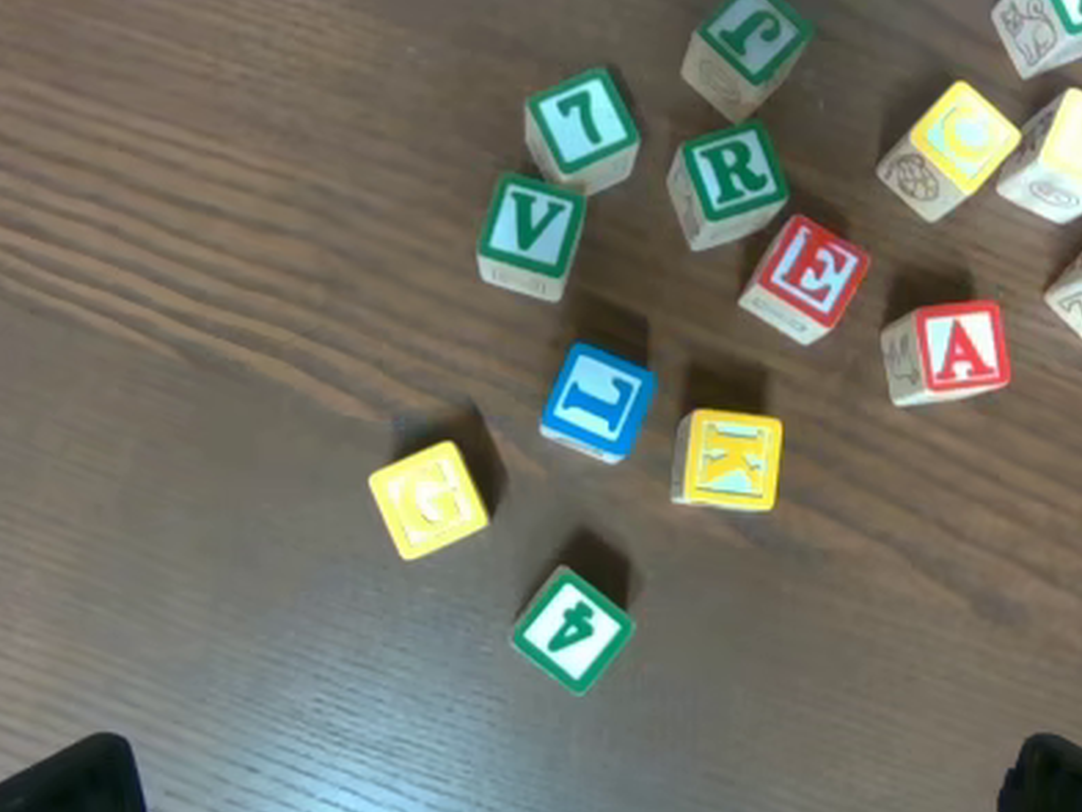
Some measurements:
> With x set to the yellow-topped cube near x=1064, y=172's center column, would img[:, x:] contain the blue cube near x=598, y=403's center?
no
> If the arm swaps the places of the red-lettered wooden cube near x=808, y=279 and the yellow cube near x=428, y=496, which way does the yellow cube near x=428, y=496 travel in the image, right or left?
right
> Suppose another picture is butted against this photo's left edge. Is the red-lettered wooden cube near x=808, y=279 nearer that shared border than the opposite edge?
no
> Spin the picture half a turn in its own plane. Which side of the blue cube near x=598, y=403 is the yellow cube near x=428, y=496 on then, right or left?
right
> Does the yellow-topped cube near x=1064, y=172 appear somewhere other than left of the photo's centre?
yes
